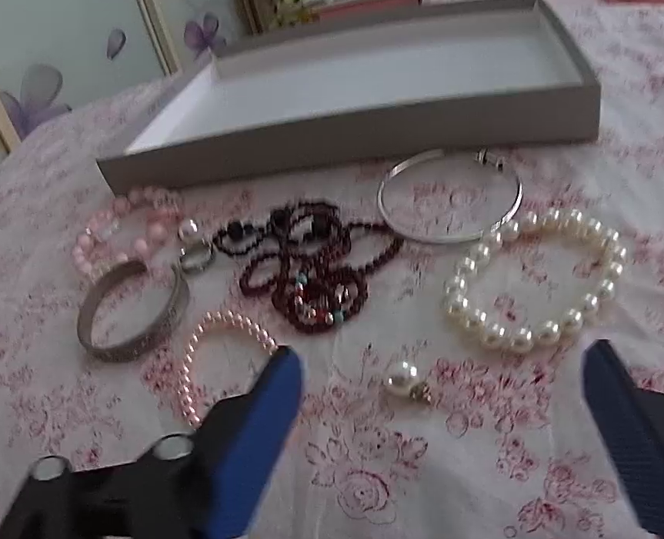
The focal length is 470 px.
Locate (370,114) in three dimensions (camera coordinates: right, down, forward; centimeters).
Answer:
(1.8, -8.0, 23.6)

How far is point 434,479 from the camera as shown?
0.132 metres

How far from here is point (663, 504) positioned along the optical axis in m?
0.057

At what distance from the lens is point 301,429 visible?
159 mm

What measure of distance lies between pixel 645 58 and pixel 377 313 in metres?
0.290

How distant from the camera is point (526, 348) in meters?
0.148

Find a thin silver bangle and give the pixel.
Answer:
(445, 237)

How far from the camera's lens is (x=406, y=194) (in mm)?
232

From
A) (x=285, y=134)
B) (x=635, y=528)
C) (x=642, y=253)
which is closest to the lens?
(x=635, y=528)

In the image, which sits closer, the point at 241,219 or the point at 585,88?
the point at 585,88

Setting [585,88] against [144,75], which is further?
[144,75]

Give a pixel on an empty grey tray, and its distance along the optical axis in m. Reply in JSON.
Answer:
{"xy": [367, 144], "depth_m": 0.251}

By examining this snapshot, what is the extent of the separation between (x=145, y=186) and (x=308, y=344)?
0.636 ft

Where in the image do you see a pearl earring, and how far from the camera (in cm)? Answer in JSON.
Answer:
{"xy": [405, 382], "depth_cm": 15.0}

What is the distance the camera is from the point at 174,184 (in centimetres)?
30.3

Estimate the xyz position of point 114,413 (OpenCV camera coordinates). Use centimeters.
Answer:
(-9.9, 6.3, 18.8)

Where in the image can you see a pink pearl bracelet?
(228,321)

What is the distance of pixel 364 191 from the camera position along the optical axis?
0.244 metres

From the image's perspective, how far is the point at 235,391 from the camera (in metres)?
0.178

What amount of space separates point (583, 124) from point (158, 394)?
0.795ft

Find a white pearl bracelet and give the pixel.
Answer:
[515,340]

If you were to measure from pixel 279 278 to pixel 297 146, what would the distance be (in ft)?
0.288
